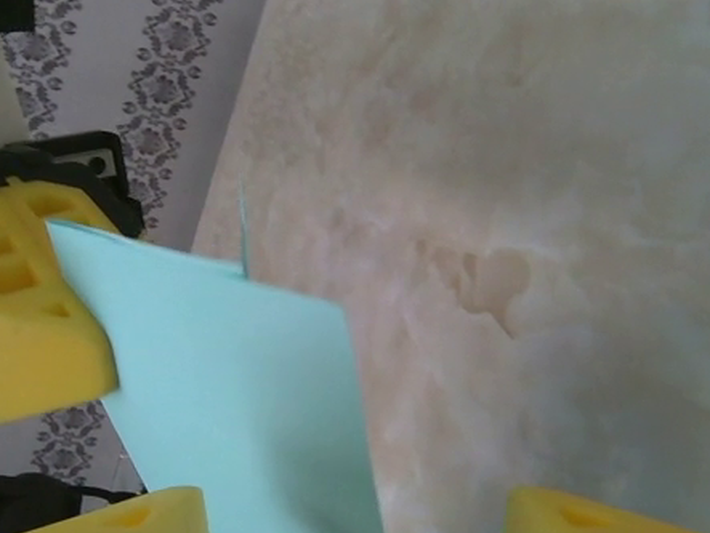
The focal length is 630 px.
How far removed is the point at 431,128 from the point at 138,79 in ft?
1.572

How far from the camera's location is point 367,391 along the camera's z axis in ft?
0.914

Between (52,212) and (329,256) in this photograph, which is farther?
(329,256)

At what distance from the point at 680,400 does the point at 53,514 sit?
17.07 inches

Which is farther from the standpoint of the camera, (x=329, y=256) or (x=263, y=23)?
(x=263, y=23)

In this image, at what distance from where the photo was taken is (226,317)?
0.293 feet

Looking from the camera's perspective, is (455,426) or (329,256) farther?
(329,256)

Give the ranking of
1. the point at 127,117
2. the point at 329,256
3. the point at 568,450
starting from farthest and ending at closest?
the point at 127,117, the point at 329,256, the point at 568,450

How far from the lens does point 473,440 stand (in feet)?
0.683

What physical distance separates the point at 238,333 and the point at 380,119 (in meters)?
0.260

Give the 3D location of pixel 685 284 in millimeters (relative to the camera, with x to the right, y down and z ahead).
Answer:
(81, 4, 154)

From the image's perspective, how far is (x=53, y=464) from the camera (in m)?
0.763

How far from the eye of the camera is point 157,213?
2.348ft

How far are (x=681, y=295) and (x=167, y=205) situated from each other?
63.7cm

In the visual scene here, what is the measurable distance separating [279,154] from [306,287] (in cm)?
14.5

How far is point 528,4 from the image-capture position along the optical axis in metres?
0.239

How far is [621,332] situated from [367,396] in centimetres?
13.4

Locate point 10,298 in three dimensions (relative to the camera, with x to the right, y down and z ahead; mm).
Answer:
(-69, 6, 125)

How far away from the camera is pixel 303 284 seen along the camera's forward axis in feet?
1.221

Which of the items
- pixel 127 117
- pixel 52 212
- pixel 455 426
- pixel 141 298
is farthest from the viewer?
pixel 127 117

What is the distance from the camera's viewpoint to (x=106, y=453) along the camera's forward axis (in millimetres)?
789

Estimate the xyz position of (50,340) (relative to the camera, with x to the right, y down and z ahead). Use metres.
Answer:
(-0.059, 0.014, 0.122)

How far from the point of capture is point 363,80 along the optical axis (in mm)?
365
